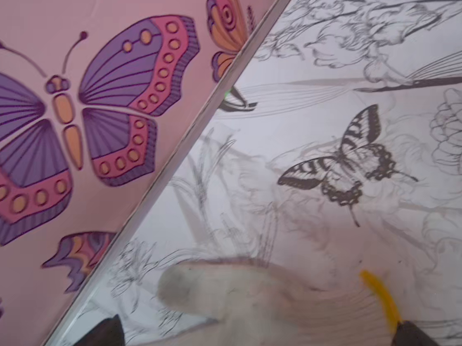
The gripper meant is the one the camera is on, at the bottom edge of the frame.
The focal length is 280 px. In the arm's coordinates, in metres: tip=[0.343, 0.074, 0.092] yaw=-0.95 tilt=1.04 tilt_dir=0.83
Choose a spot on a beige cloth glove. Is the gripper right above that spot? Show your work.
Beige cloth glove: at (239, 301)
Going straight down, the gripper lands at: (302, 342)
Offset right in the image ≈ -0.040 m
Offset up in the image ≈ 0.022 m
Image right, in the arm's axes = (cos(yaw), sin(yaw)) = (cos(-0.95), sin(-0.95)) = (0.582, -0.813)
Image up, in the arm's axes = (-sin(yaw), cos(yaw)) = (0.813, 0.582)
Move = offset right * image right + offset up * image up = -0.040 * (0.582, -0.813) + 0.022 * (0.813, 0.582) = (-0.005, 0.045) m
Goal = tip + move = (0.343, 0.074) + (-0.005, 0.045) = (0.338, 0.119) m
Distance to move = sqrt((-0.005)^2 + 0.045^2) = 0.045 m
Lined up (within 0.02 m)? 0.045 >= 0.02, so no
